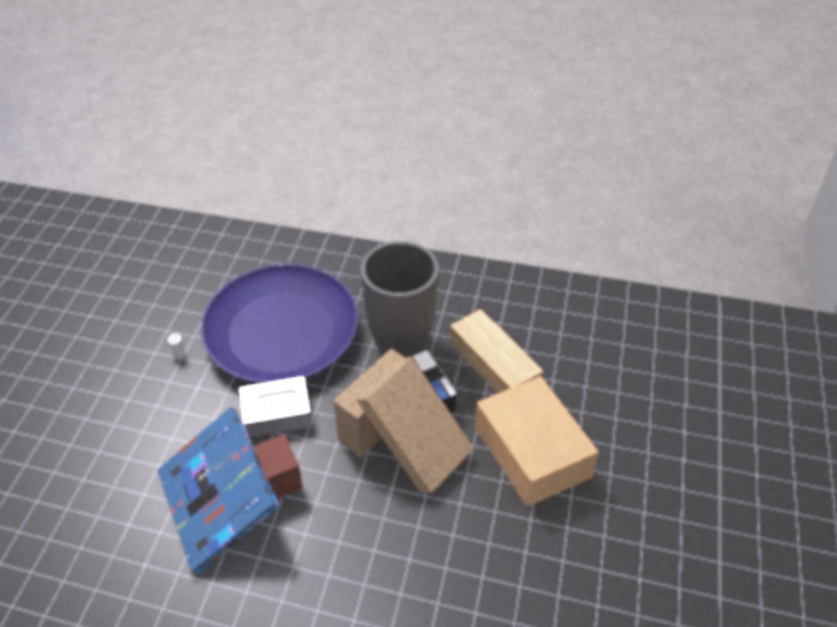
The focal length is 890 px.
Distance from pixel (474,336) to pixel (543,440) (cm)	18 cm
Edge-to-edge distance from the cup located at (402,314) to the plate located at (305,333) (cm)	2 cm
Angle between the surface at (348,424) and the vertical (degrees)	1 degree
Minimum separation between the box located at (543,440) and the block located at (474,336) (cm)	1 cm
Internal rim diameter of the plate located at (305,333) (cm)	20 cm
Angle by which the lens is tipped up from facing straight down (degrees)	42 degrees
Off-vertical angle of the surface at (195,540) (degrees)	58 degrees
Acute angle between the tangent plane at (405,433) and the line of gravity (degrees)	45 degrees
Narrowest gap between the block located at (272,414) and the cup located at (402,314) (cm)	10 cm
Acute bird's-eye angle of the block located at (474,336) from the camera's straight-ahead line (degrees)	35 degrees
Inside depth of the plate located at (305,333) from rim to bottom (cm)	2 cm
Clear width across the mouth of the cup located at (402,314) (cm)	8 cm
